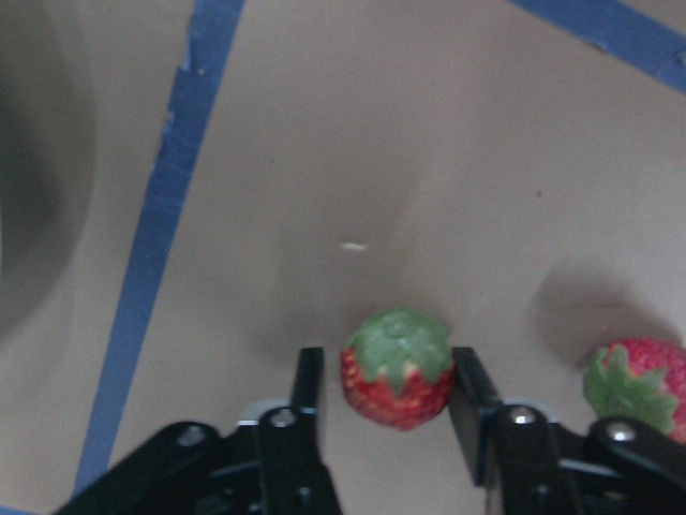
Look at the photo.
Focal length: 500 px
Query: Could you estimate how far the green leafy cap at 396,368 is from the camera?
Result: Around 12.5 cm
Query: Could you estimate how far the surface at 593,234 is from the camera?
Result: Around 13.4 cm
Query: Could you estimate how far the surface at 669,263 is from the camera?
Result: Around 13.9 cm
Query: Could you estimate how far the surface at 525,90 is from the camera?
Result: Around 11.6 cm
